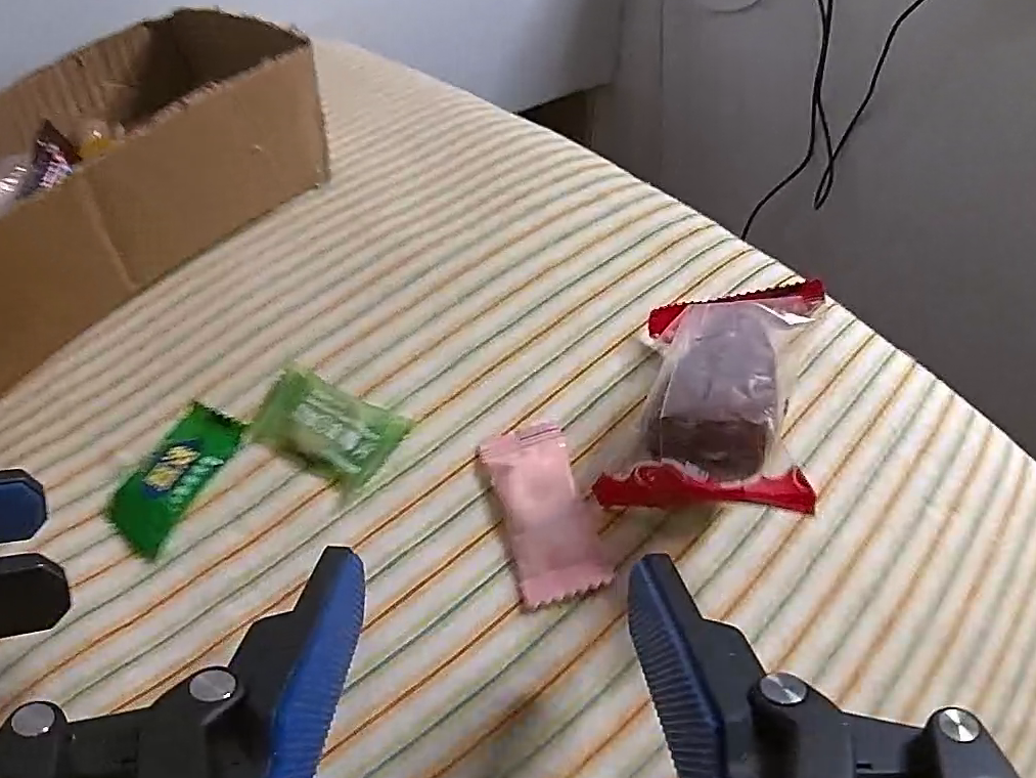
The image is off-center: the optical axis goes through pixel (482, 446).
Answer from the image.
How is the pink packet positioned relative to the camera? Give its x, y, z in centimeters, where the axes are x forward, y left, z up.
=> (15.3, -1.4, -2.6)
